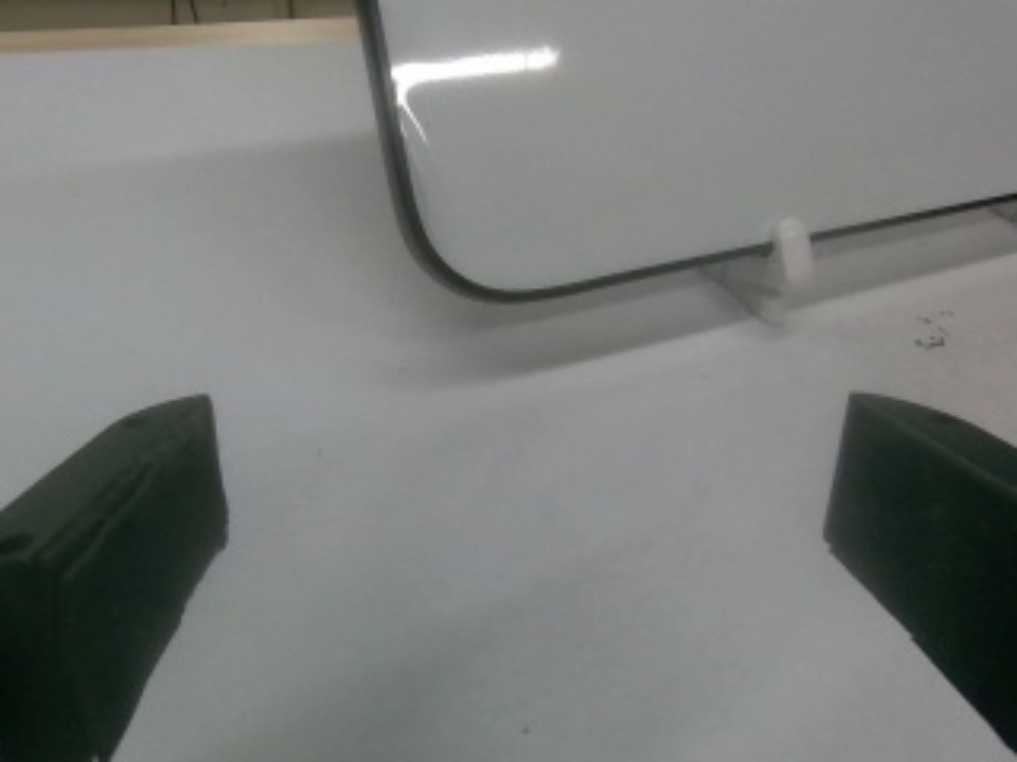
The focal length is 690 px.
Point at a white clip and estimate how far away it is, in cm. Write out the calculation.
Position in the image: (764, 277)
Edge pixels: (740, 301), (804, 226)
Size in pixels = √((804 - 740)² + (301 - 226)²) = 99 px
Physical size ≈ 3.3 cm
Depth = focal length × physical size / size in pixels = 690 × 3.3 / 99 = 23.0 cm
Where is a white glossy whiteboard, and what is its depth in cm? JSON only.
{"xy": [614, 134], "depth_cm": 20.4}
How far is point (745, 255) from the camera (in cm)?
22.5
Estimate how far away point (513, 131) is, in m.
0.192
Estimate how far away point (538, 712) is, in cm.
14.6
